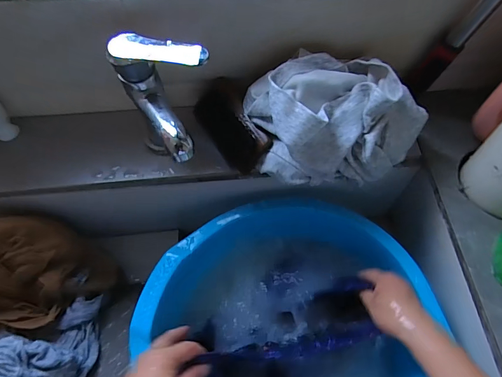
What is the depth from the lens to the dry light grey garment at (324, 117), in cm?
45.4
